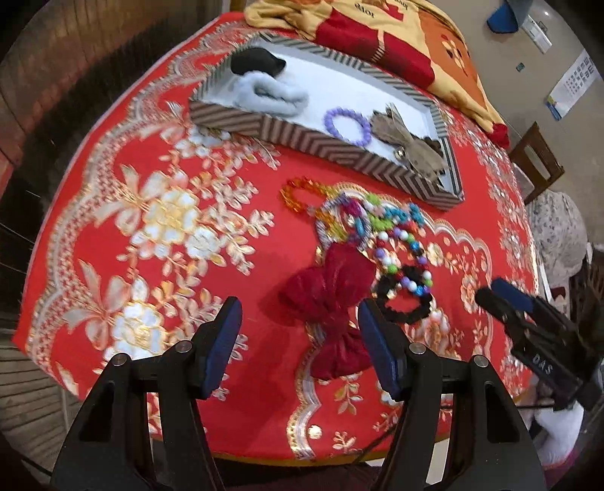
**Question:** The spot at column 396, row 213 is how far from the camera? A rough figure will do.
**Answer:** 0.22 m.

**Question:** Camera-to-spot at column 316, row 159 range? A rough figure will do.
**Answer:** 0.23 m.

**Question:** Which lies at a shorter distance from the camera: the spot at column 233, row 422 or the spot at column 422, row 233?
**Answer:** The spot at column 233, row 422.

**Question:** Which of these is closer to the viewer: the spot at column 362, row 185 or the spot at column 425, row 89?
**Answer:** The spot at column 362, row 185.

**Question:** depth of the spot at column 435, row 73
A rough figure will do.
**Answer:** 0.35 m.

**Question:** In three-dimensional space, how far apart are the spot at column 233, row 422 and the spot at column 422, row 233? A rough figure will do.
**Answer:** 0.27 m.

